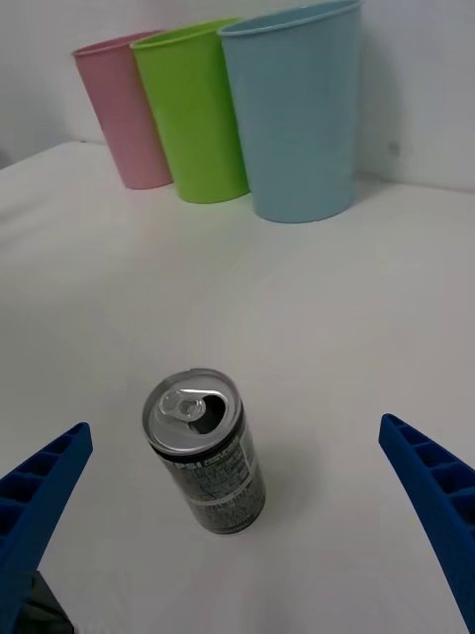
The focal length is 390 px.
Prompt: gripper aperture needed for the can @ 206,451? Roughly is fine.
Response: ~5 cm.

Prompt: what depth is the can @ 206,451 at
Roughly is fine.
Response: ~18 cm.

